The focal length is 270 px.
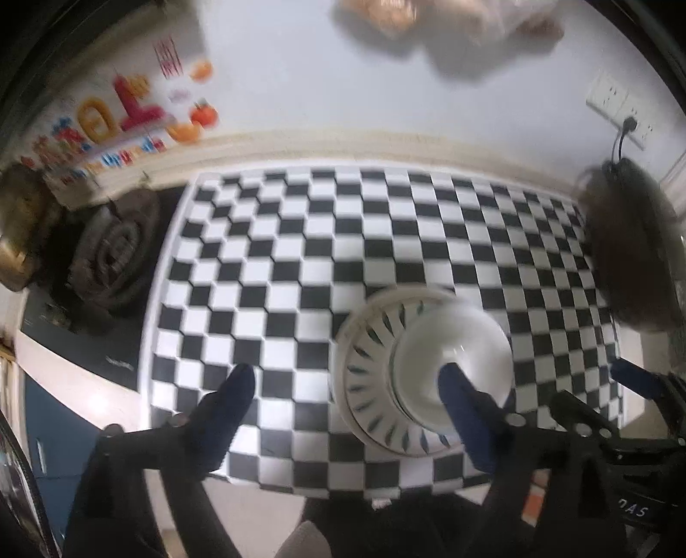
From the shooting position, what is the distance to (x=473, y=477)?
26.2 centimetres

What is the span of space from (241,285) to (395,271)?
0.762 ft

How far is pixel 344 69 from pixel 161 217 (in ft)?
1.436

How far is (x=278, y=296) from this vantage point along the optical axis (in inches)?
14.75

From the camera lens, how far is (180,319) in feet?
1.170

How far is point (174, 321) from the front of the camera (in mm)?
355

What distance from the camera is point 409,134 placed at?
0.466m

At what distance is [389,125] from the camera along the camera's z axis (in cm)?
45.7

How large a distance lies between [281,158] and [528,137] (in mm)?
520

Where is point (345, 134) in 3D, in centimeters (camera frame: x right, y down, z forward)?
(0.4, -28.9, 47.4)

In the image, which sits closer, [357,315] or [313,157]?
[357,315]

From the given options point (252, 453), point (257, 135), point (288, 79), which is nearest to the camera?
point (252, 453)

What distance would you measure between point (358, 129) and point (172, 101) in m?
0.408

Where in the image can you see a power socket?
(620, 111)

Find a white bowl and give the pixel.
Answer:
(451,351)

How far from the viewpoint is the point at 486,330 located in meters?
0.224

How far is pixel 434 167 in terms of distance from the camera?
48.3cm

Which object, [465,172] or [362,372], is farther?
[465,172]

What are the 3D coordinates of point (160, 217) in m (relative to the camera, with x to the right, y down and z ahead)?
(-0.361, -0.125, 0.427)
